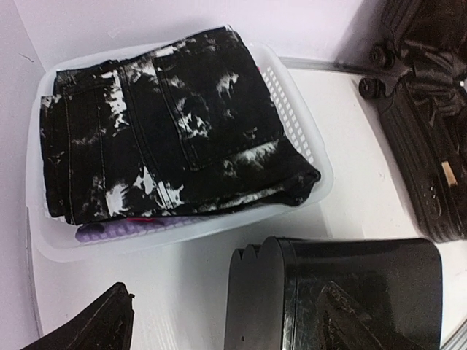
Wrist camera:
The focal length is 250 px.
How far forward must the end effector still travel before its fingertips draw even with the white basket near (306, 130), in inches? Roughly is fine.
9 inches
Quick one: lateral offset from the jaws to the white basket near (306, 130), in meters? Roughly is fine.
right: 0.10 meters
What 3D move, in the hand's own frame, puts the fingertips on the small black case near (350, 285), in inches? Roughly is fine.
right: 4 inches, then down: 2 inches, then forward: 2 inches
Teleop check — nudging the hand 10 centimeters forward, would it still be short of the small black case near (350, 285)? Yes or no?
no
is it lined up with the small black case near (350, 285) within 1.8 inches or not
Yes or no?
no
